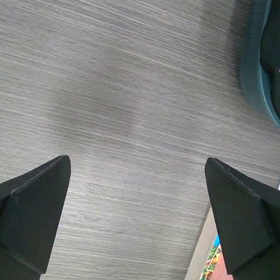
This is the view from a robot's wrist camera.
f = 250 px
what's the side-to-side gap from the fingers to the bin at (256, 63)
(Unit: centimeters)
right by 10 cm
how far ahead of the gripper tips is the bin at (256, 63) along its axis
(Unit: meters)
0.10 m
